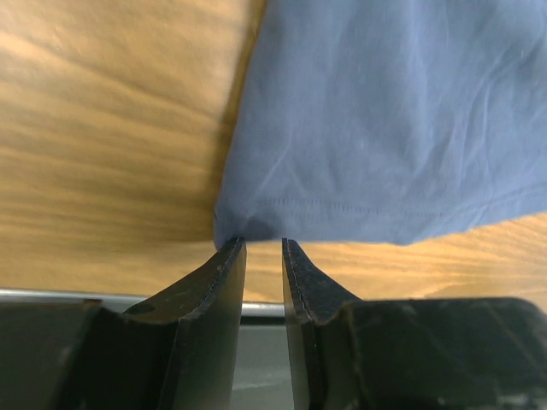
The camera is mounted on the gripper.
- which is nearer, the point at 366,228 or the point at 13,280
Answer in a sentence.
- The point at 13,280 is closer to the camera.
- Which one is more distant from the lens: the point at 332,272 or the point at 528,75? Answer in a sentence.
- The point at 332,272 is further away.
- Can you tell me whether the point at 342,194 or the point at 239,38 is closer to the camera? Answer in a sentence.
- The point at 239,38 sits closer.
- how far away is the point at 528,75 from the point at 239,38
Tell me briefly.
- About 13.3 cm apart.
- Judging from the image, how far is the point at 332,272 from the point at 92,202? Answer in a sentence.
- They're about 13.4 cm apart.
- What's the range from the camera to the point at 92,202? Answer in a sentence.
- The depth is 12.4 cm.
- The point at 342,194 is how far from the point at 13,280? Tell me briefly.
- About 14.1 cm.
